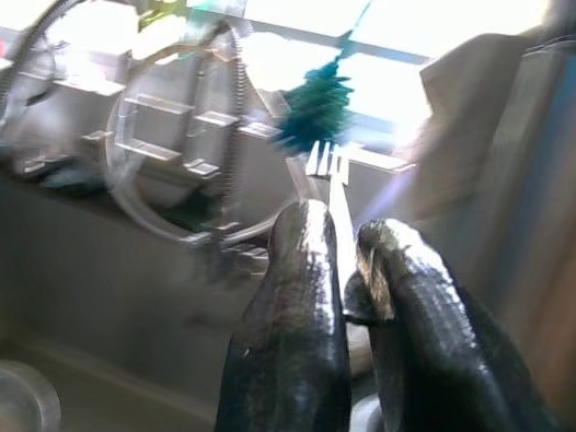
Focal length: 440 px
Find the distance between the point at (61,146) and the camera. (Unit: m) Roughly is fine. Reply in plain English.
Somewhere near 0.61 m.
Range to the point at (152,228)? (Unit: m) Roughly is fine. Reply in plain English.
Its depth is about 0.51 m.
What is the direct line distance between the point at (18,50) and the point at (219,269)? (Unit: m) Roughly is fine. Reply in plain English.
They're about 0.26 m apart.
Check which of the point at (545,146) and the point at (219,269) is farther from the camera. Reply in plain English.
It's the point at (219,269).
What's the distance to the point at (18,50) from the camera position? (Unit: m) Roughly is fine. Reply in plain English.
The point at (18,50) sits about 0.37 m away.
